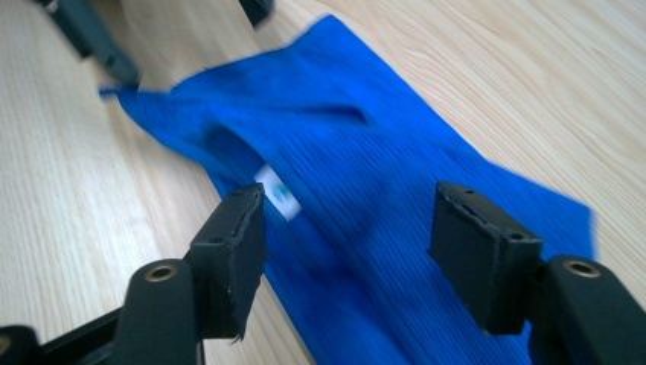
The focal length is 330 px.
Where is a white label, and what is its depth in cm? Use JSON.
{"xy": [281, 198], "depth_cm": 16.5}
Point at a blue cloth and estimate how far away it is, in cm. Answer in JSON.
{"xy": [308, 110], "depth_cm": 19.3}
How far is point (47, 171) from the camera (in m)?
0.165
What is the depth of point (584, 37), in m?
0.262
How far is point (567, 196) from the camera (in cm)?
18.3
